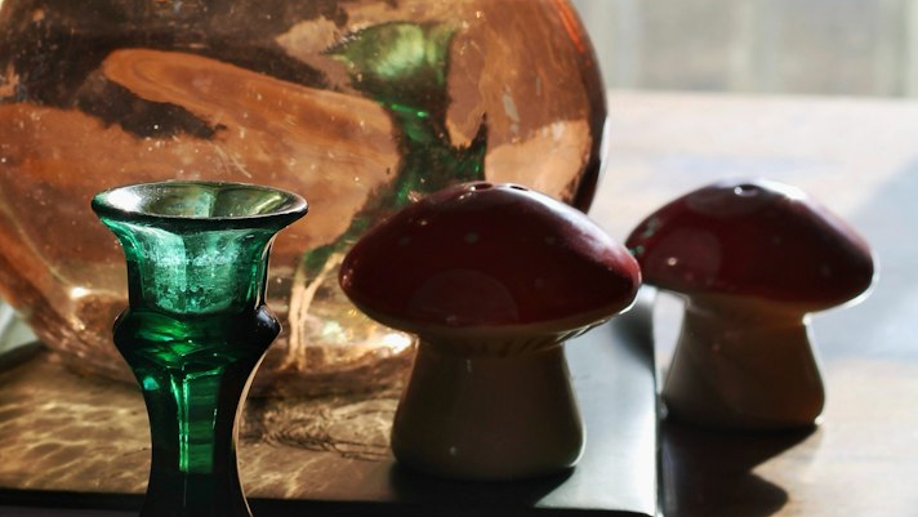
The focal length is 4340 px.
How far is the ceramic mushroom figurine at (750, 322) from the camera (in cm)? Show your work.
Endpoints: (748, 181), (748, 431)
Physical size ≈ 5.9 cm
Size in the image = 431 − 181 = 250 px
Depth = focal length × physical size ÷ size in the image = 4340 × 5.9 ÷ 250 = 102.4 cm
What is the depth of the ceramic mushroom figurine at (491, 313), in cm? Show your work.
Endpoints: (339, 283), (642, 283)
Physical size ≈ 6.4 cm
Size in the image = 642 − 339 = 303 px
Depth = focal length × physical size ÷ size in the image = 4340 × 6.4 ÷ 303 = 91.7 cm
